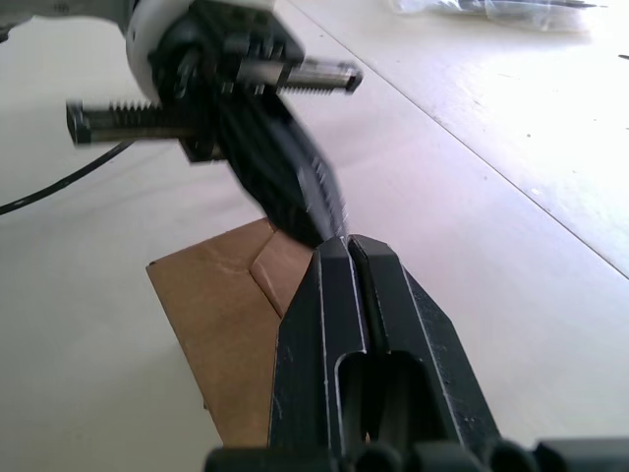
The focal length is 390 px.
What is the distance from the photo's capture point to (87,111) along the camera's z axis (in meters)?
0.126

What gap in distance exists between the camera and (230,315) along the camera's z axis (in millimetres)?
144

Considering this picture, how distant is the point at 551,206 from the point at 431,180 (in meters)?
0.090

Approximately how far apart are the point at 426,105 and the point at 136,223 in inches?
10.76

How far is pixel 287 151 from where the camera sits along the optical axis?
0.130 meters

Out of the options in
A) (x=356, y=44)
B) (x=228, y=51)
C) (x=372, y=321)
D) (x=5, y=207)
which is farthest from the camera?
(x=356, y=44)

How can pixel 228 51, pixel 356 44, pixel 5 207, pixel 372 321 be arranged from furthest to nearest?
pixel 356 44 → pixel 5 207 → pixel 228 51 → pixel 372 321

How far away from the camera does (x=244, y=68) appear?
0.135 meters

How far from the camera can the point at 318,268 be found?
77mm

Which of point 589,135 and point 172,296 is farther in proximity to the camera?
point 589,135

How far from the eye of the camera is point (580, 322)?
0.740 feet

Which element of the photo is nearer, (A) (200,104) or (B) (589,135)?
(A) (200,104)

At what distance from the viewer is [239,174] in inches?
5.48

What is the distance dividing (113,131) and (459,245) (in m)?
0.214

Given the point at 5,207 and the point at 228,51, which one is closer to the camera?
the point at 228,51

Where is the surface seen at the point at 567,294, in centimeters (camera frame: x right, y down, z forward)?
(15.7, 3.7, 23.7)

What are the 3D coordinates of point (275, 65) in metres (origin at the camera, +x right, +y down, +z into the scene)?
(-0.015, -0.062, 0.141)

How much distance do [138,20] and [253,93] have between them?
0.055 meters

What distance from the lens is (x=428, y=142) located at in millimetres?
328

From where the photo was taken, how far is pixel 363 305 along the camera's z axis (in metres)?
0.071

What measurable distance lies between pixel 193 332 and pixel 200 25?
0.367ft

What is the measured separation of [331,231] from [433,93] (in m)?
0.306

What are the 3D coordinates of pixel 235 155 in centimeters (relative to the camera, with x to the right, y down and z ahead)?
(-2.9, -2.8, 13.8)
